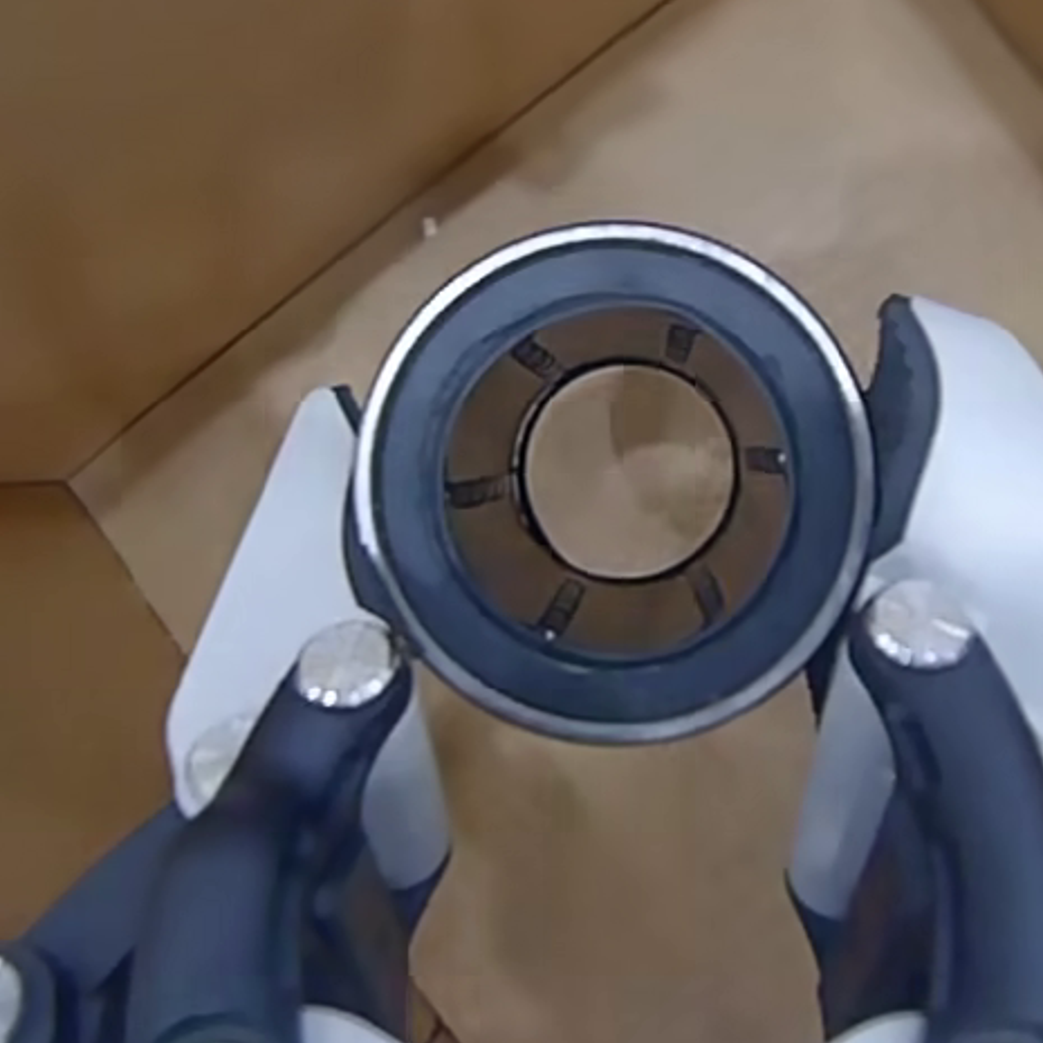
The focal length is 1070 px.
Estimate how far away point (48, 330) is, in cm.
17.4
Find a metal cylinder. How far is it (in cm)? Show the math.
Pixel: (416, 490)
Edges: (586, 743), (644, 224)
Apparent size = √((644 − 586)² + (743 − 224)²) = 522 px
Actual size ≈ 4.9 cm
Distance from the camera = focal length × actual size / apparent size = 1070 × 4.9 / 522 = 10.0 cm
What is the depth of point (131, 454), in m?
0.231
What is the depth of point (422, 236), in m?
0.227
